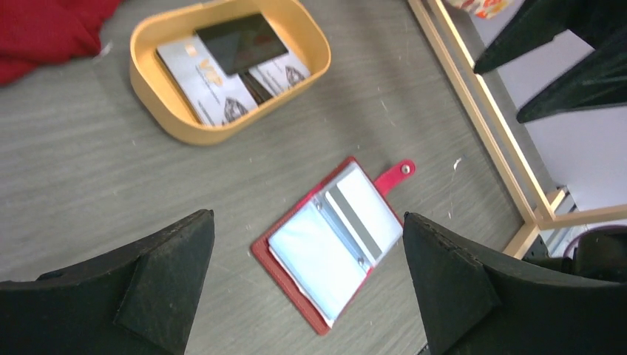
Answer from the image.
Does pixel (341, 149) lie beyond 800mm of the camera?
Nope
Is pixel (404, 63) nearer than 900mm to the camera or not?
Yep
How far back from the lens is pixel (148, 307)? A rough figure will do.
89mm
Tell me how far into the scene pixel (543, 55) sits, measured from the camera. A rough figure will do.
593mm
